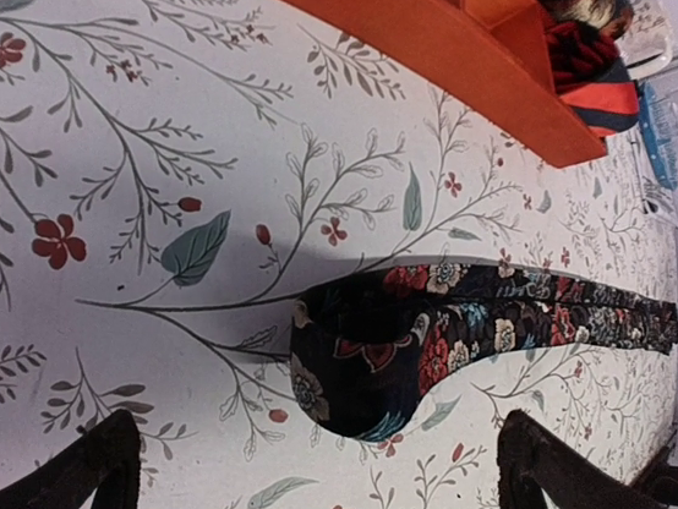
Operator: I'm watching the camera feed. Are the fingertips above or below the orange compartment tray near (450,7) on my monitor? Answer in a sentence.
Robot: In the picture, the fingertips are below the orange compartment tray near (450,7).
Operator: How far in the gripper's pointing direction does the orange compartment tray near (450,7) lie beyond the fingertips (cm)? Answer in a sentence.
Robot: To be level with the orange compartment tray near (450,7), the gripper must still advance 13.8 cm.
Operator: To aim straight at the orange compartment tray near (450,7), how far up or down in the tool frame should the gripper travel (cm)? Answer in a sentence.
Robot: In the end effector frame, the vertical misalignment between the approach axis and the orange compartment tray near (450,7) is 10.7 cm up.
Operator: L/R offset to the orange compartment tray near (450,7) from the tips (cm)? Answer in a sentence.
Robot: Lining my fingers up with the orange compartment tray near (450,7) takes a sideways move of 6.2 cm right.
